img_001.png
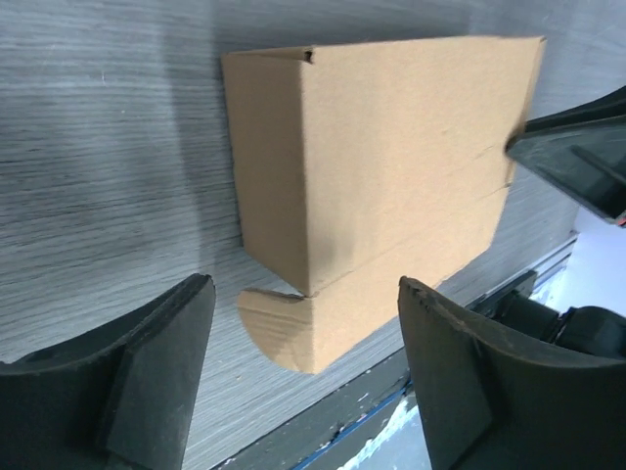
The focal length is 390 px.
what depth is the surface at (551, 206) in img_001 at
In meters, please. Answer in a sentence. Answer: The surface at (551, 206) in img_001 has a depth from the camera of 0.533 m.
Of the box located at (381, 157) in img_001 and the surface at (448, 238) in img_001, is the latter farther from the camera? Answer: yes
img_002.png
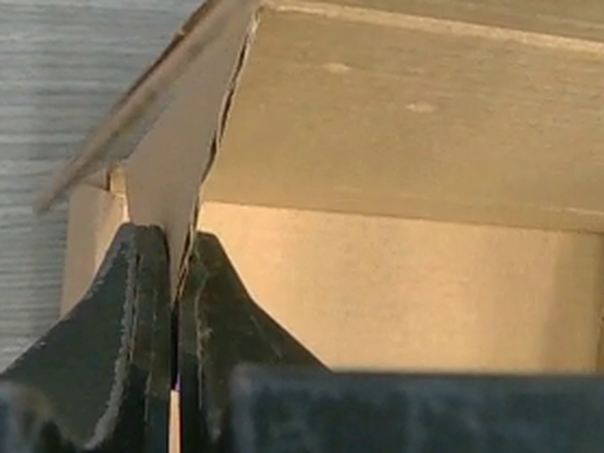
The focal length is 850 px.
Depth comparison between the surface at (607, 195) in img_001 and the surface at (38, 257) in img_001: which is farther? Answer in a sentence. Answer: Of the surface at (607, 195) in img_001 and the surface at (38, 257) in img_001, the one with the larger depth is the surface at (607, 195) in img_001.
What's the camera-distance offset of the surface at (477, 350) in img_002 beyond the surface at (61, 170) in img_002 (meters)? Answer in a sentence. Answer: From the viewpoint, the surface at (477, 350) in img_002 is farther than the surface at (61, 170) in img_002 by approximately 0.047 m.
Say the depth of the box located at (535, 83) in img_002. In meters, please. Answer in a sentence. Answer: The camera's distance to the box located at (535, 83) in img_002 comes out to 0.139 m.
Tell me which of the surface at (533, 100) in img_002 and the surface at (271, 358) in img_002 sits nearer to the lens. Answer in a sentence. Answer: Weighing the surface at (533, 100) in img_002 against the surface at (271, 358) in img_002 for camera distance, the nearer is the surface at (271, 358) in img_002.
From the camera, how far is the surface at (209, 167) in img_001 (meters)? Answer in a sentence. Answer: The surface at (209, 167) in img_001 sits 0.164 m from the camera.
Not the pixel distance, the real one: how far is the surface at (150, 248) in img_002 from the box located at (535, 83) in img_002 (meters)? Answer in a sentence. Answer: In the real scene, the surface at (150, 248) in img_002 and the box located at (535, 83) in img_002 are separated by 0.066 m, point to point.
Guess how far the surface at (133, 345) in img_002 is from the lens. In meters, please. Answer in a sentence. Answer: The surface at (133, 345) in img_002 has a depth from the camera of 0.092 m.
